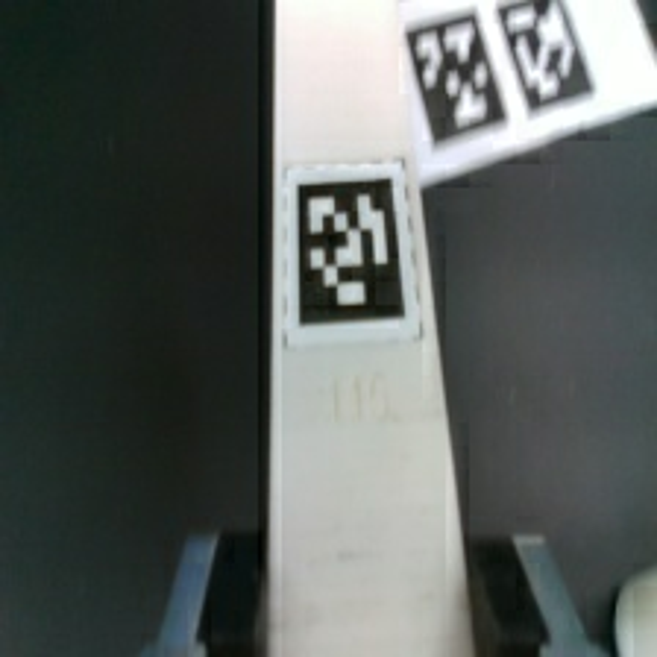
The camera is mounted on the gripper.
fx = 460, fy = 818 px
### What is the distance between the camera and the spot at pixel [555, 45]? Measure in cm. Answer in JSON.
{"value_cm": 28.4}

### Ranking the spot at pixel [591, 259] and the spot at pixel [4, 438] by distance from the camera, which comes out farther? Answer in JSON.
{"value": "spot at pixel [591, 259]"}

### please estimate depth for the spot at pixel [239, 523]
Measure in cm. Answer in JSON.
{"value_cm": 19.6}

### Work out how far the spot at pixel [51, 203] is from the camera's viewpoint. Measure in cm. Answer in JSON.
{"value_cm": 21.8}

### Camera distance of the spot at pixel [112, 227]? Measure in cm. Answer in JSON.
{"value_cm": 21.9}

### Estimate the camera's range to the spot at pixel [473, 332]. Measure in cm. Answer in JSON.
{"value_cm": 23.1}

